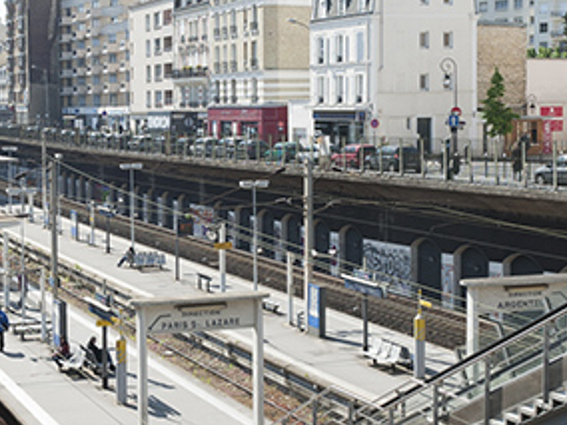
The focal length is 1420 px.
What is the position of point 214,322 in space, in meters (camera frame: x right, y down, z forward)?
(-1.04, 1.66, 21.49)

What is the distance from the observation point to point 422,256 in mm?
42381

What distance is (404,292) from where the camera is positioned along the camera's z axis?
42.2 metres

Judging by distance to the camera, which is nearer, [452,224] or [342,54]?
[452,224]

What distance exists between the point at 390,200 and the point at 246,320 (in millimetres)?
22606

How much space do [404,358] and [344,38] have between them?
43601 millimetres

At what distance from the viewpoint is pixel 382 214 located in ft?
147

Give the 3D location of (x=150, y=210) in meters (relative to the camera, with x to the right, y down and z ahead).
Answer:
(-6.30, -0.10, 67.25)

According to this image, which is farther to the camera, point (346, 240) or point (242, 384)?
point (346, 240)

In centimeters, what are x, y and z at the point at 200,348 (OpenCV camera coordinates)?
(-181, 297, 3104)

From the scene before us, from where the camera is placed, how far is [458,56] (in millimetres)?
70183

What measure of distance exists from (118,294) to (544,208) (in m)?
12.3

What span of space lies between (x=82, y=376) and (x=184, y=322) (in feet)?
20.8

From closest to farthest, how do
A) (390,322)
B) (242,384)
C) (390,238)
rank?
(242,384) → (390,322) → (390,238)

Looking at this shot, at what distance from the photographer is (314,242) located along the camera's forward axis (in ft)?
160

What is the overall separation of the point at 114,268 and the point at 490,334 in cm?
2065

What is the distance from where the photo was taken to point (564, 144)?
222ft

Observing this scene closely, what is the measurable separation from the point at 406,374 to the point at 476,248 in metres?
11.6

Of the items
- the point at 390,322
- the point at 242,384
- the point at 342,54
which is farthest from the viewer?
the point at 342,54

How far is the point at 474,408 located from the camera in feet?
41.1

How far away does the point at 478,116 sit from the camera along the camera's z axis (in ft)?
227

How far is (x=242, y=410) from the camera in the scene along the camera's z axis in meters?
25.0

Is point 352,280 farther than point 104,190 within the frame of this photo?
No
